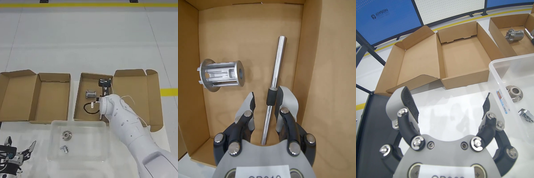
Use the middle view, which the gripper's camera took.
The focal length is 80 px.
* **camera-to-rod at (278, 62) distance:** 14.4 cm
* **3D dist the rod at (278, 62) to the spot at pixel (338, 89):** 9.6 cm
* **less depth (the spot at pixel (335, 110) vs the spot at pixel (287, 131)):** the spot at pixel (287, 131)
